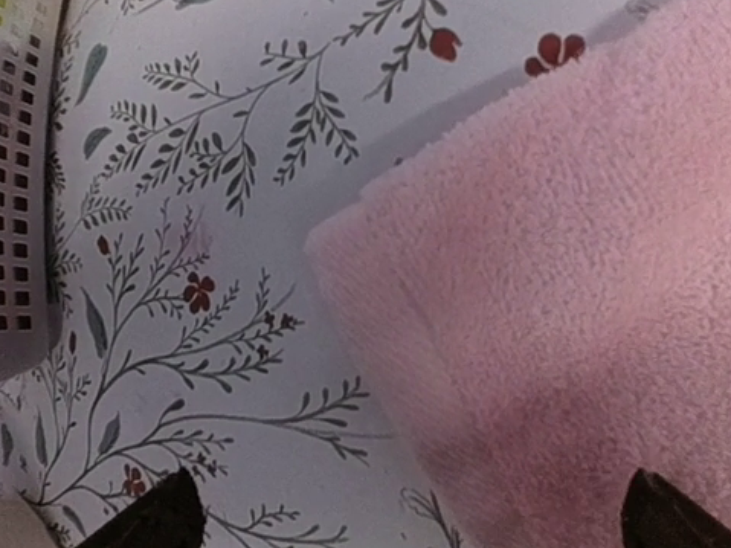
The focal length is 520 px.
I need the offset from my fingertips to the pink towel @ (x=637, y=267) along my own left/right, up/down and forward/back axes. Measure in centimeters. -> right by 4.8 centimetres, up by 3.8 centimetres and forward by 3.0 centimetres
